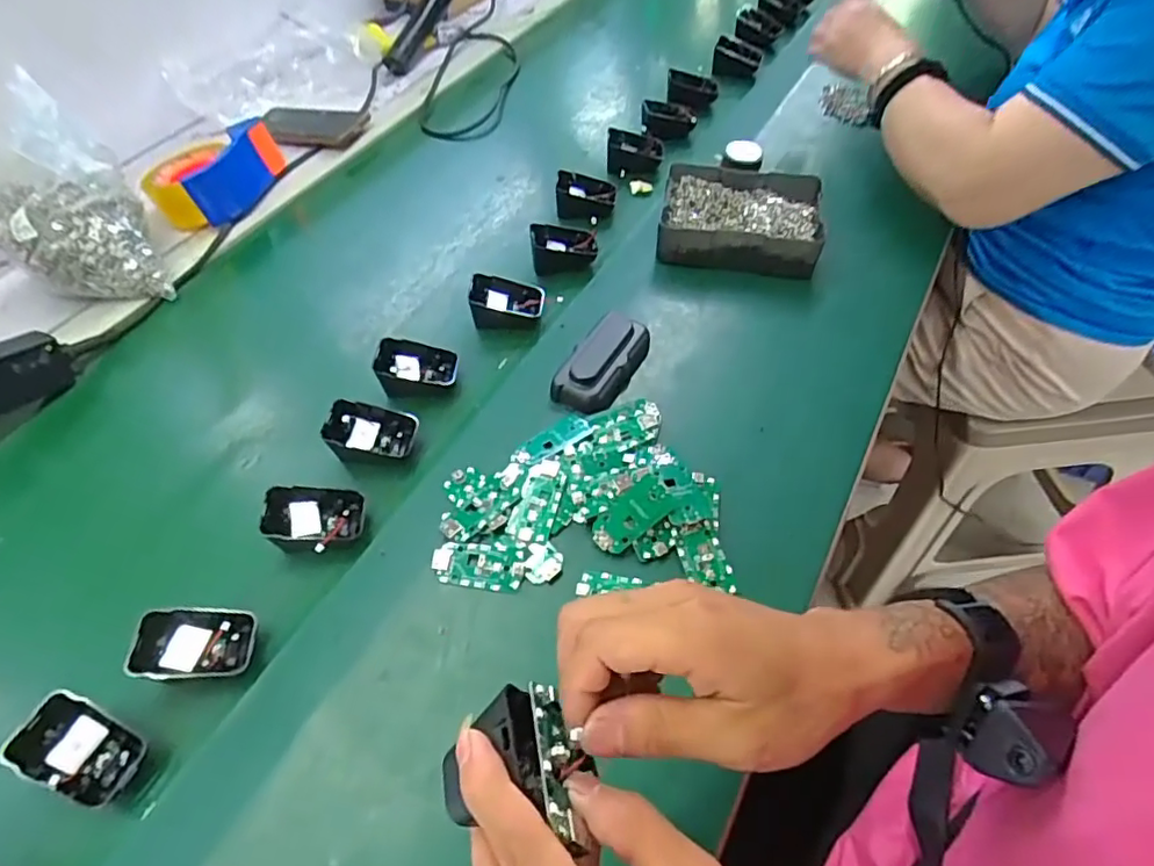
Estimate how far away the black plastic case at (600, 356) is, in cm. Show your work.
Edge pixels: (635, 320), (570, 409)
Real size ~ 9.6 cm
Size in the image = sqrt((635 - 570)**2 + (409 - 320)**2) = 110 px
Focal length ~ 650 px
Distance from the camera = focal length * real size / size in the image = 650 * 9.6 / 110 = 56.7 cm
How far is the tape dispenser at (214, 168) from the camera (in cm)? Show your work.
Edge pixels: (158, 208), (278, 146)
Real size ~ 16.2 cm
Size in the image = sqrt((278 - 158)**2 + (208 - 146)**2) = 135 px
Distance from the camera = focal length * real size / size in the image = 650 * 16.2 / 135 = 78.0 cm
